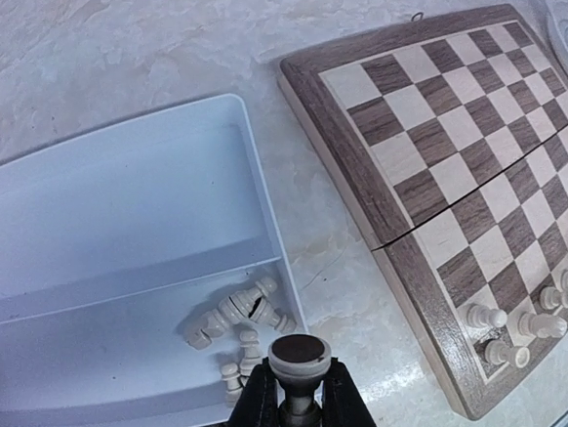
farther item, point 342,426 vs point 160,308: point 160,308
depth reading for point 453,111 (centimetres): 22.7
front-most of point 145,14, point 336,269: point 336,269
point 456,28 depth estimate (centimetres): 25.0
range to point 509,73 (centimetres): 24.4
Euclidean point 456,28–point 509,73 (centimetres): 6.3
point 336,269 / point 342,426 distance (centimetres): 16.1
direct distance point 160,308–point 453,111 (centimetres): 24.5
